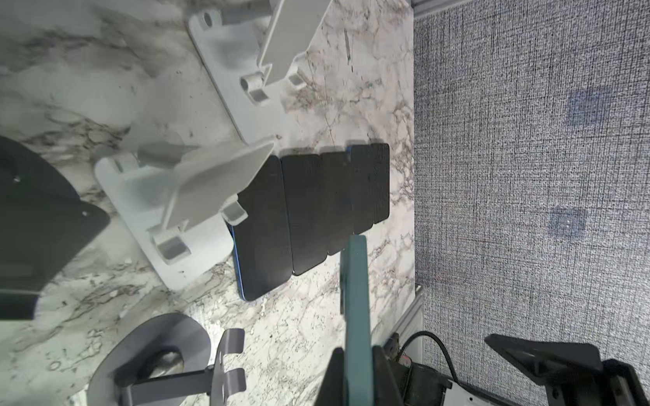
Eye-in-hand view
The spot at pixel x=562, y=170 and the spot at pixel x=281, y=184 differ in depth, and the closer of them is the spot at pixel x=281, y=184.
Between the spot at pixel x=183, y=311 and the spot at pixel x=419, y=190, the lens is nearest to the spot at pixel x=183, y=311.
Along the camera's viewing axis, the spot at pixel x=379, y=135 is 20.4 in out.
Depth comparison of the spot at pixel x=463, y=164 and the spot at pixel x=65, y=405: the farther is the spot at pixel x=463, y=164.
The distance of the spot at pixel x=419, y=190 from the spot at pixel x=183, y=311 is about 25.6 in.
